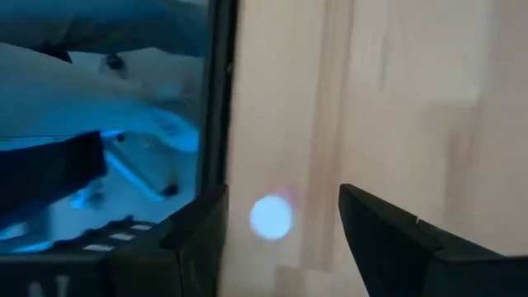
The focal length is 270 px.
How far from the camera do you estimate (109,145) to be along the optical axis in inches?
36.90

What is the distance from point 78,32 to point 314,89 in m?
0.60

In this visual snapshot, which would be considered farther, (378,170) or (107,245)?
(107,245)

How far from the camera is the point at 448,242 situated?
0.198 ft

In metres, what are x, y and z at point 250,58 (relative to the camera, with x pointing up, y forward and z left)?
(0.076, 0.233, 0.012)

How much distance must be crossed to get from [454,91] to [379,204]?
0.17 metres

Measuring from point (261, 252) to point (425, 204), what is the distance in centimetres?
13.8

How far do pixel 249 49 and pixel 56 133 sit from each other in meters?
0.51

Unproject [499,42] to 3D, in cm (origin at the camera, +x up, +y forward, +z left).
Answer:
(7.4, 19.0, -16.8)

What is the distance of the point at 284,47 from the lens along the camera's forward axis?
0.23 m

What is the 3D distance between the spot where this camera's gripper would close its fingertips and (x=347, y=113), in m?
0.13

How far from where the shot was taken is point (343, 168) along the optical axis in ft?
0.71

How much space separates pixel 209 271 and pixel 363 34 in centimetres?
20.6

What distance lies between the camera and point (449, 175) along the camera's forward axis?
0.653 ft

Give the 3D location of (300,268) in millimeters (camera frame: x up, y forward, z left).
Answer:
(-103, 226, -31)

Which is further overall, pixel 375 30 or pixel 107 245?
pixel 107 245

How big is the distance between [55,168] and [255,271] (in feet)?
1.79

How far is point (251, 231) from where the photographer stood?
0.24m

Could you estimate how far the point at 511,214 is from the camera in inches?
7.51

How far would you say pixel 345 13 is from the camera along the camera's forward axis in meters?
0.21

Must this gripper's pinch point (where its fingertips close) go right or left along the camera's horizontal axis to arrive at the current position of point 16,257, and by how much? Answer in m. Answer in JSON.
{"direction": "left", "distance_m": 0.043}

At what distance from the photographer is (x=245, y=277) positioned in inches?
9.37

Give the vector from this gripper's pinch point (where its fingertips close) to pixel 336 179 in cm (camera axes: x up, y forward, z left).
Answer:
(-0.9, 10.9, -4.8)

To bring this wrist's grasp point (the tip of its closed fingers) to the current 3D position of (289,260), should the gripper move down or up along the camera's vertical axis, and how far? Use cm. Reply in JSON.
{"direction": "down", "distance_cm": 7.9}
